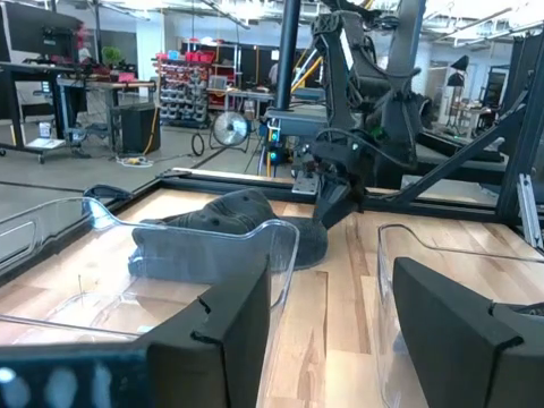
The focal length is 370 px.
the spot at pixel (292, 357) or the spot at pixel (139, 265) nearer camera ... spot at pixel (292, 357)
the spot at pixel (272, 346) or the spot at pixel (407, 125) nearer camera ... spot at pixel (272, 346)
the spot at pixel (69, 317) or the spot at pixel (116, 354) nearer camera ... spot at pixel (116, 354)
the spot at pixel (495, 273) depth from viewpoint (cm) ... 49.7
